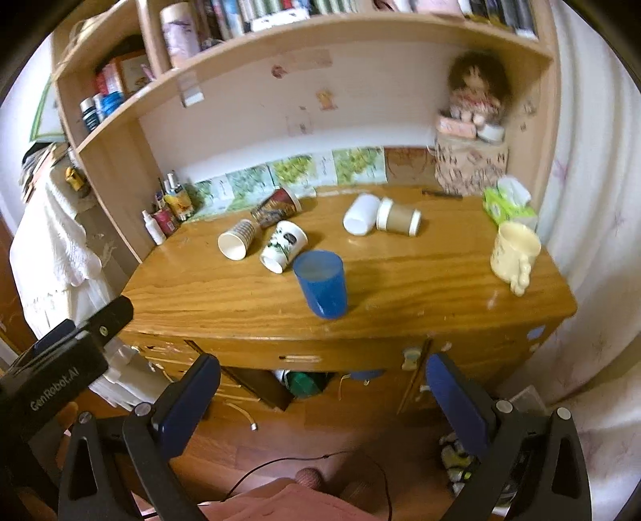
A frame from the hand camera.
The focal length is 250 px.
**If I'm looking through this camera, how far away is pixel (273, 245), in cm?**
Approximately 46.0 centimetres.

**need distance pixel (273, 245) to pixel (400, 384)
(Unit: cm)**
Around 83.0 centimetres, point to point.

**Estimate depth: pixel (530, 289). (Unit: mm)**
Roughly 346 millimetres from the viewpoint.

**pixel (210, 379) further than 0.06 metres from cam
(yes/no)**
yes

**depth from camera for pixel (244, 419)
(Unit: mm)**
It's about 959 millimetres away.

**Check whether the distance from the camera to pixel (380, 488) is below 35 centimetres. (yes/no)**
no

